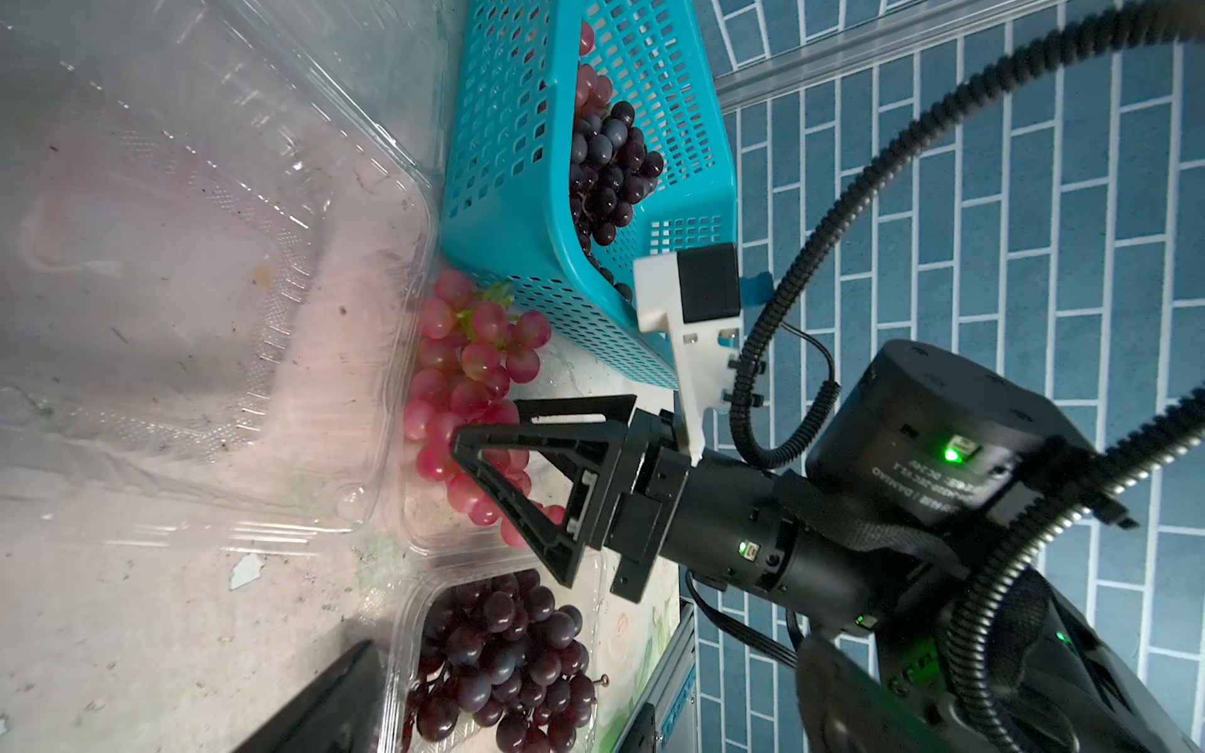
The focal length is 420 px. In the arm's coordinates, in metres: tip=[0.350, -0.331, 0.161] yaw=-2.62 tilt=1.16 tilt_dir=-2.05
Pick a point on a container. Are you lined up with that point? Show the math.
Container: pixel (219, 221)
Going straight down, the gripper lands at: (254, 552)
Offset right in the picture ~ -0.015 m
Offset up in the picture ~ 0.116 m
Picture right, in the arm's axes = (cos(yaw), sin(yaw)) = (cos(-2.62), sin(-2.62)) = (-0.867, -0.498)
Picture up, in the arm's axes = (-sin(yaw), cos(yaw)) = (0.498, -0.867)
Move = offset right * picture right + offset up * picture up = -0.015 * (-0.867, -0.498) + 0.116 * (0.498, -0.867) = (0.071, -0.093) m
Goal = tip + move = (0.350, -0.331) + (0.071, -0.093) = (0.421, -0.424) m
Distance to move = sqrt(0.071**2 + (-0.093)**2) = 0.117 m
Lined up (within 0.02 m)? 0.117 >= 0.02, so no
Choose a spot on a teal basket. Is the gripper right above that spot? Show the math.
Teal basket: pixel (508, 231)
Going straight down, the gripper lands at: (254, 552)
Offset right in the picture ~ 0.063 m
Offset up in the picture ~ 0.128 m
Picture right, in the arm's axes = (cos(yaw), sin(yaw)) = (cos(-2.62), sin(-2.62)) = (-0.867, -0.498)
Picture up, in the arm's axes = (-sin(yaw), cos(yaw)) = (0.498, -0.867)
Move = offset right * picture right + offset up * picture up = 0.063 * (-0.867, -0.498) + 0.128 * (0.498, -0.867) = (0.009, -0.142) m
Goal = tip + move = (0.350, -0.331) + (0.009, -0.142) = (0.359, -0.473) m
Distance to move = sqrt(0.009**2 + (-0.142)**2) = 0.142 m
Lined up (within 0.02 m)? 0.142 >= 0.02, so no
